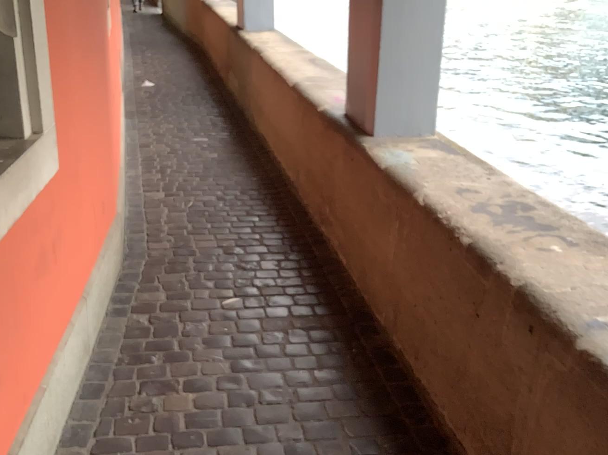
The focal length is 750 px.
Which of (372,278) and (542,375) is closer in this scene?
(542,375)

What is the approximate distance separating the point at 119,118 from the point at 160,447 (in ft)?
5.78

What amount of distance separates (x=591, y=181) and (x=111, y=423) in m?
1.71

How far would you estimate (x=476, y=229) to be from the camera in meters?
2.13

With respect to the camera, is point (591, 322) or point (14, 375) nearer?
point (591, 322)

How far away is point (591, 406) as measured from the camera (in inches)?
59.1

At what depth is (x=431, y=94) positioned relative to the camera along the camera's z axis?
311 cm

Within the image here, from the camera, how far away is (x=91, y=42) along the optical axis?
2536 mm

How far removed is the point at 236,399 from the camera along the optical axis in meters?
2.34

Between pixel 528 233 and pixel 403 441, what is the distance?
0.70 metres

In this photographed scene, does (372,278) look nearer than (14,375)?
No

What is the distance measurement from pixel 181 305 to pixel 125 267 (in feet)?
1.40

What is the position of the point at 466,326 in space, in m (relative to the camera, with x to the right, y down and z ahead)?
(0.45, 0.27, 2.08)

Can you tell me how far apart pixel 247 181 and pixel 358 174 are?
1.45m

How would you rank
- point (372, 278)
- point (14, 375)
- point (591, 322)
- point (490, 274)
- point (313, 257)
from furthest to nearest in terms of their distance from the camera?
point (313, 257) > point (372, 278) > point (490, 274) > point (14, 375) > point (591, 322)

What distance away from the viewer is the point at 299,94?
4.18m

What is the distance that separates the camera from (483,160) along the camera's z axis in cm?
280

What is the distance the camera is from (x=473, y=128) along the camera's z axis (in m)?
3.03

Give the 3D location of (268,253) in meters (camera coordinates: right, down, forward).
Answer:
(-0.16, 0.12, 3.41)

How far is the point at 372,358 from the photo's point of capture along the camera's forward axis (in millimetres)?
2604

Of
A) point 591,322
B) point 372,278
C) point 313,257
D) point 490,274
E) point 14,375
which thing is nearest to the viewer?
point 591,322

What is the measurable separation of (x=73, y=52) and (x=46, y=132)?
475 millimetres

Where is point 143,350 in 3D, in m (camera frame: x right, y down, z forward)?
(-0.56, 0.43, 2.58)
